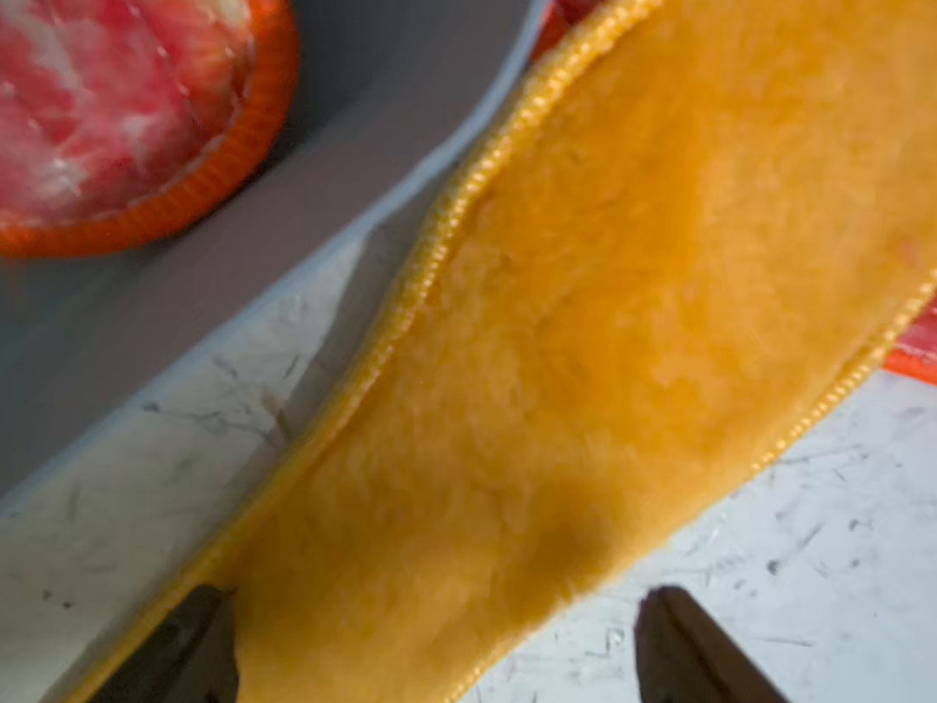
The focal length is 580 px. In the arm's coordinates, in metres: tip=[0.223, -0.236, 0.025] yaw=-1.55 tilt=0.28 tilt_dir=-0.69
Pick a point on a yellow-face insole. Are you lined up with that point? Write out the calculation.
Yellow-face insole: pixel (747, 167)
Where the gripper would land: (433, 585)
Gap right in the picture: about 0.046 m
Gap up in the picture: about 0.067 m
Picture right, in the arm's axes = (cos(yaw), sin(yaw)) = (cos(-1.55), sin(-1.55)) = (0.021, -1.000)
Picture up, in the arm's axes = (-sin(yaw), cos(yaw)) = (1.000, 0.021)
Move = gap right * picture right + gap up * picture up = 0.046 * (0.021, -1.000) + 0.067 * (1.000, 0.021) = (0.068, -0.045) m
Target = tip + move = (0.223, -0.236) + (0.068, -0.045) = (0.291, -0.281) m
Length of the move = sqrt(0.068^2 + (-0.045)^2) = 0.082 m
Lined up (within 0.02 m)? 0.082 >= 0.02, so no
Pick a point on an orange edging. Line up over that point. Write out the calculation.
Orange edging: pixel (226, 163)
Where the gripper would land: (433, 585)
Gap right in the picture: about -0.028 m
Gap up in the picture: about 0.068 m
Picture right, in the arm's axes = (cos(yaw), sin(yaw)) = (cos(-1.55), sin(-1.55)) = (0.021, -1.000)
Picture up, in the arm's axes = (-sin(yaw), cos(yaw)) = (1.000, 0.021)
Move = gap right * picture right + gap up * picture up = -0.028 * (0.021, -1.000) + 0.068 * (1.000, 0.021) = (0.067, 0.029) m
Target = tip + move = (0.223, -0.236) + (0.067, 0.029) = (0.290, -0.207) m
Length of the move = sqrt(0.067^2 + 0.029^2) = 0.073 m
Lined up to begin with (within 0.02 m)? 0.073 >= 0.02, so no
